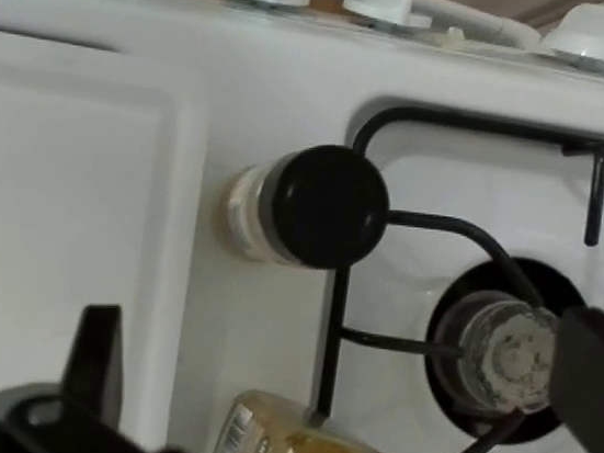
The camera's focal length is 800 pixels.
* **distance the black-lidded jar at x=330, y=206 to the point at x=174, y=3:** 5.6 in
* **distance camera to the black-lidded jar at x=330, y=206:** 11.8 in
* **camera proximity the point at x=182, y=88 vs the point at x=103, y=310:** The point at x=103, y=310
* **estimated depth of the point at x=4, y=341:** 12.6 in
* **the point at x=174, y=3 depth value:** 14.8 in
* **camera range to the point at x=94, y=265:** 13.2 in
